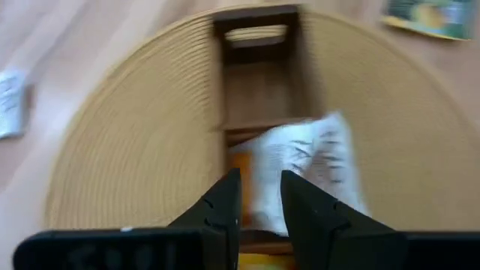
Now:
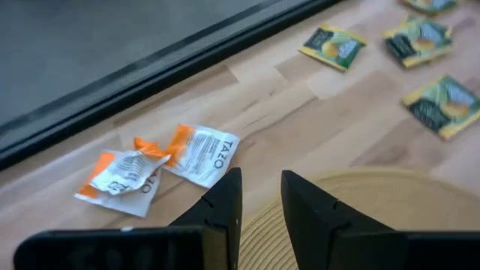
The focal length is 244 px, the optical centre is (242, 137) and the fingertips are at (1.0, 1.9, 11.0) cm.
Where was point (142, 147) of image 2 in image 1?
out of view
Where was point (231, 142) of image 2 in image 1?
[12, 76]
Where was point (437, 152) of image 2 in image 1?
out of view
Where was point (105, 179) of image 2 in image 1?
out of view
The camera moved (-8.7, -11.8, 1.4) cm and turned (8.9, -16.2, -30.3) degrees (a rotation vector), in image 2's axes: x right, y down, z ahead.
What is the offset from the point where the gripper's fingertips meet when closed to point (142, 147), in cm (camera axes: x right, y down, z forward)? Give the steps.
Match in image 1: out of view, so can't triangulate
Depth by eye: about 27.3 cm
Right of the camera = (x - centre x) * depth / focal length = (142 - 242) * 27.3 / 244 = -11.2 cm
Down from the camera = (y - centre y) * depth / focal length = (147 - 137) * 27.3 / 244 = 1.1 cm
From the fingertips = (right, down, depth) - fingertips = (-11.2, 1.1, 27.3) - (1.0, 1.9, 11.0) = (-12.2, -0.8, 16.3) cm
Is that point where the fingertips would close? no
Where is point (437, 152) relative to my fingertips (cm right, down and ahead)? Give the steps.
Match in image 1: out of view, so can't triangulate
Depth by eye: about 26.4 cm
Right of the camera: about 21.5 cm
Down from the camera: about 1.7 cm
From the fingertips = (right, down, depth) - fingertips = (21.5, 1.7, 26.4) - (1.0, 1.9, 11.0) = (20.5, -0.2, 15.4) cm
Is that point where the fingertips would close? no
